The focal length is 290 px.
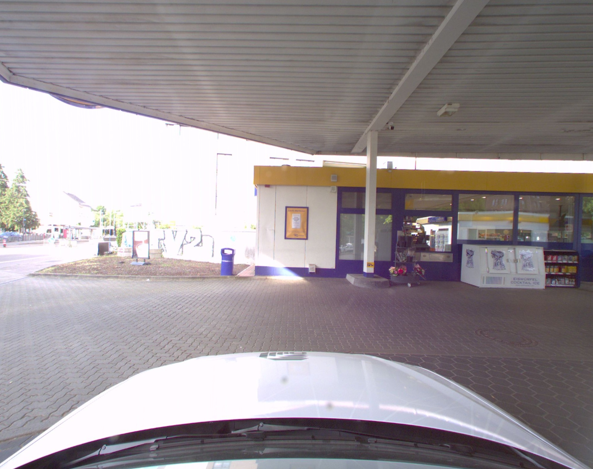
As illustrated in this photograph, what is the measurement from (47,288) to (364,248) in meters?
9.63

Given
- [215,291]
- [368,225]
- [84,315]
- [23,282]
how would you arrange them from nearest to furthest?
[84,315]
[215,291]
[368,225]
[23,282]

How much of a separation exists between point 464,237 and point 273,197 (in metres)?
6.70

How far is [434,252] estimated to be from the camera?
9.49 meters

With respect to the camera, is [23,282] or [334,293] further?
[23,282]

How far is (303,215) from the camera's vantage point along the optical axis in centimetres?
943

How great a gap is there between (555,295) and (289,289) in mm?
6794

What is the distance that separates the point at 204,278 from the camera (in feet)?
30.3

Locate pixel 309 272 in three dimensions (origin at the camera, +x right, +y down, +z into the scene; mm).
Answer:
(394, 1212, 9397)

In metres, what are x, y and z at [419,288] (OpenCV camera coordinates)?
(3.28, 1.45, 7.95)

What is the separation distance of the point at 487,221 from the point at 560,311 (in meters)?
8.99

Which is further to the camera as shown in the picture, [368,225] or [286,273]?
[286,273]

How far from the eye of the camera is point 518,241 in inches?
379

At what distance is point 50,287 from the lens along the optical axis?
832 cm

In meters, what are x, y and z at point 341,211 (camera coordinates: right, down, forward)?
(1.43, -0.74, 9.48)

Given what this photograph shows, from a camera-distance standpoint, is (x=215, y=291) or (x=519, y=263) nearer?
(x=215, y=291)

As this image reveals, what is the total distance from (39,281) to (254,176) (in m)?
8.41

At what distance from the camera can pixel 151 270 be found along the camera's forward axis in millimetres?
10533

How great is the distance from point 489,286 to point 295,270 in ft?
18.3

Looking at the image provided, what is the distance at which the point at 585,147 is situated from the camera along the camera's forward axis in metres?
10.6

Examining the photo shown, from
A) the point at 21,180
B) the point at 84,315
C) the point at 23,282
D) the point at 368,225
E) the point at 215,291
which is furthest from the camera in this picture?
the point at 21,180

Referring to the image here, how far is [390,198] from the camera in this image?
9.57m

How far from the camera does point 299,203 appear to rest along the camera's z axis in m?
9.39
